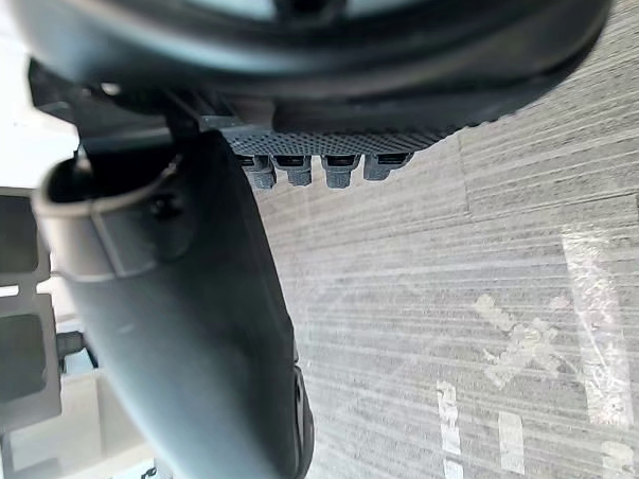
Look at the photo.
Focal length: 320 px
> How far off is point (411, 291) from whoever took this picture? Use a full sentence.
Relative to the camera, point (411, 291) sits at a depth of 27.8 inches.
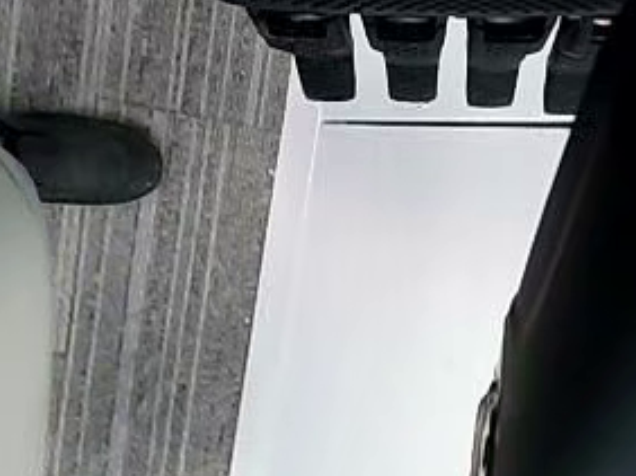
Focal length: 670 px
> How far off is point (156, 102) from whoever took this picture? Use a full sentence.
Relative to the camera, point (156, 102) sits at a depth of 23.3 inches.
